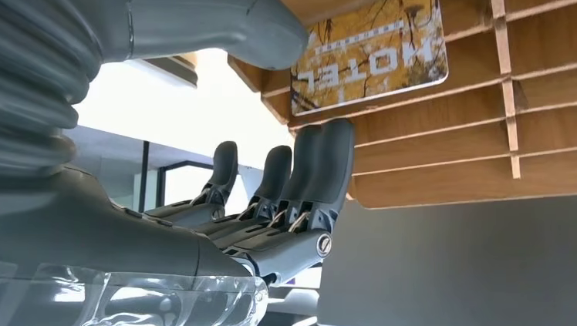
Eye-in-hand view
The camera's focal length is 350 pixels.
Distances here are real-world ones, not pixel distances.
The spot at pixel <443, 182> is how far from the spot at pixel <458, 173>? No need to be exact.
10 millimeters

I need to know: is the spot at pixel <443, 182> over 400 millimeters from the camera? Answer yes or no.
No

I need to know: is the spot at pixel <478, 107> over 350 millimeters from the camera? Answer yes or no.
No

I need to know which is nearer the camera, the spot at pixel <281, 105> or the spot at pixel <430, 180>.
The spot at pixel <281, 105>

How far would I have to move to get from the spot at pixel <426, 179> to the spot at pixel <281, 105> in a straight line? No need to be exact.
107 millimeters

